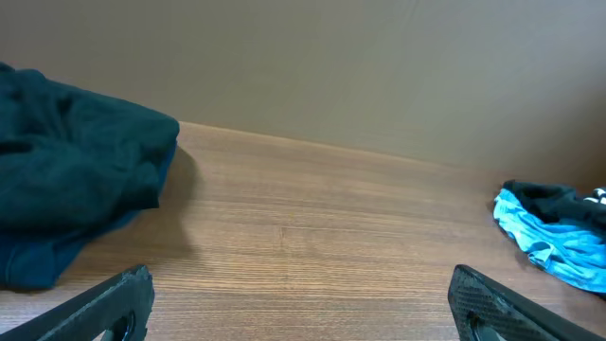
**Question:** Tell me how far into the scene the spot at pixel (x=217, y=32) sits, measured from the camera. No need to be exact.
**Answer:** around 0.52 metres

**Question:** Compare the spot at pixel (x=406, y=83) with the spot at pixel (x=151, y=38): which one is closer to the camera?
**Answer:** the spot at pixel (x=151, y=38)

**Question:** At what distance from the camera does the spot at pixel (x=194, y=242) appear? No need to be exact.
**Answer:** around 0.33 metres

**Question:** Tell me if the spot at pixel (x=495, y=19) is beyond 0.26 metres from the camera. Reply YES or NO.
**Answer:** YES

